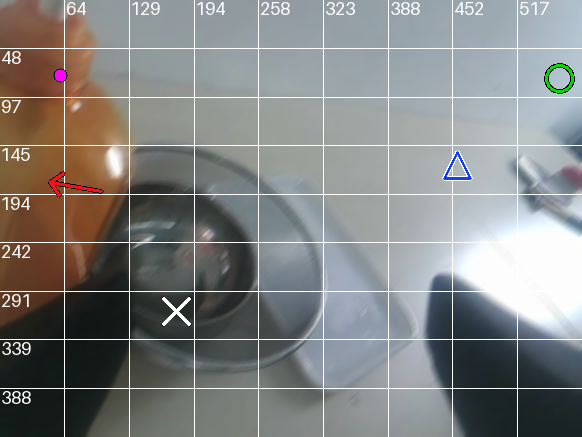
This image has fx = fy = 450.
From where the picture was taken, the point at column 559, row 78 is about 57.7 in away.
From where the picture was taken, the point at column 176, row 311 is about 13.9 in away.
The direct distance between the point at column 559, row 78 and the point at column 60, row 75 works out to 64.6 in.
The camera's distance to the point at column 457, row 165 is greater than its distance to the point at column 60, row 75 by 33.0 in.
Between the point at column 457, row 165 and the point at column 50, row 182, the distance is 38.0 in.
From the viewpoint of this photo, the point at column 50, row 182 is 7.7 in away.
